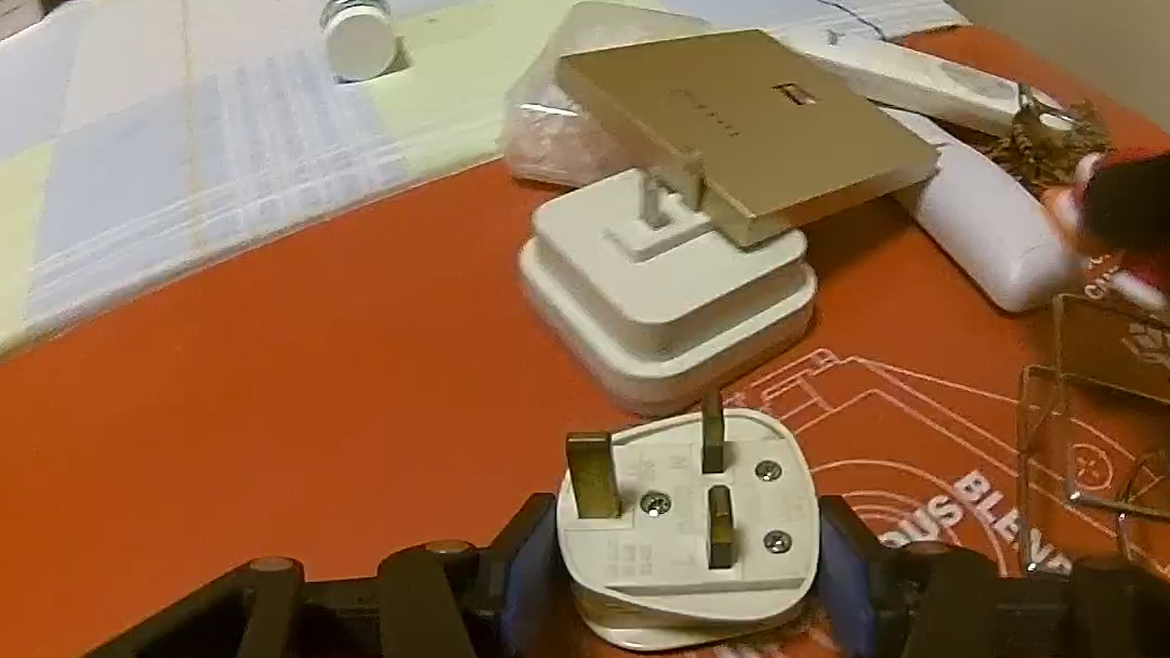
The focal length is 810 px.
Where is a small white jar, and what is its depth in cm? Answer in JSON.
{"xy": [360, 35], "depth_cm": 29.8}
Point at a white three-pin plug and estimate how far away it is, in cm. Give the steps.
Pixel: (685, 527)
Opposite edges: (561, 556), (818, 503)
Size in pixels = sqrt((818 - 561)**2 + (556 - 503)**2) = 262 px
Real size ~ 4.7 cm
Distance = focal length * real size / size in pixels = 810 * 4.7 / 262 = 14.5 cm
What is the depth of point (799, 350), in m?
0.215
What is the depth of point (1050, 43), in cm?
84.5
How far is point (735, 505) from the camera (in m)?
0.144
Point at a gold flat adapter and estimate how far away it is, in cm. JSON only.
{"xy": [745, 127], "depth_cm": 22.2}
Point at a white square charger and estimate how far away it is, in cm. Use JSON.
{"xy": [669, 300], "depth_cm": 18.7}
